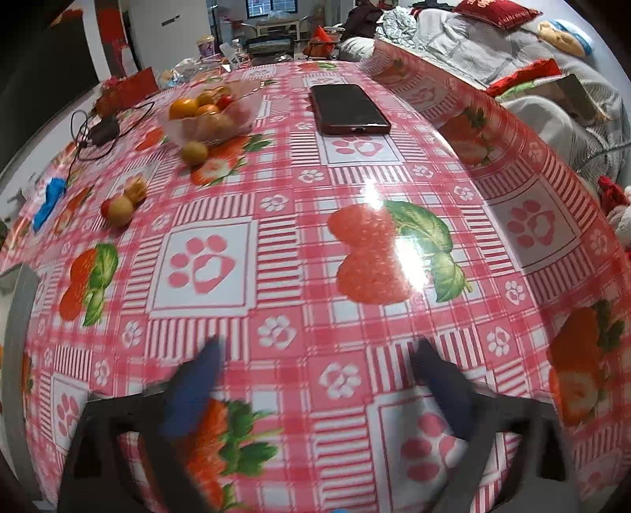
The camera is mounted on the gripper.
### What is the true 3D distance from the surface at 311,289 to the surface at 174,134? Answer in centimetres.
22.1 centimetres

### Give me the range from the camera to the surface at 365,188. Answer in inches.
6.9 inches

